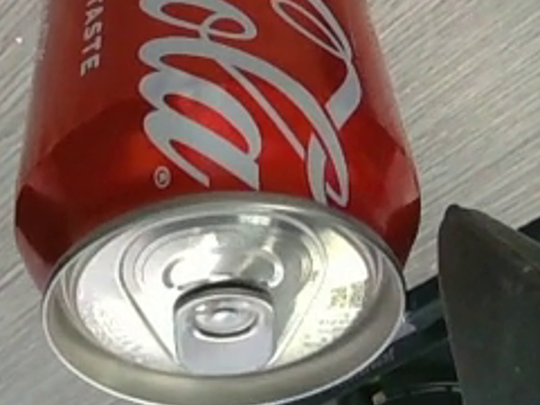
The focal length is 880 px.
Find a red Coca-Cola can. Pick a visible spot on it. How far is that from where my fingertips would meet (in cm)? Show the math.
Where the fingertips would meet: at (190, 216), depth ≈ 14.9 cm
Red Coca-Cola can: at (217, 205), depth ≈ 11.4 cm
Ahead = object depth - fingertip depth = 11.4 - 14.9 = -3.5 cm
Right of the fingertips ≈ 0.4 cm
Down from the fingertips ≈ -0.5 cm
Straight-line distance = √(ahead² + right² + down²) = √((-3.5)² + 0.4² + (-0.5)²) = 3.6 cm
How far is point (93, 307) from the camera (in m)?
0.128
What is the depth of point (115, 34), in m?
0.132
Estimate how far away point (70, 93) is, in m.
0.131
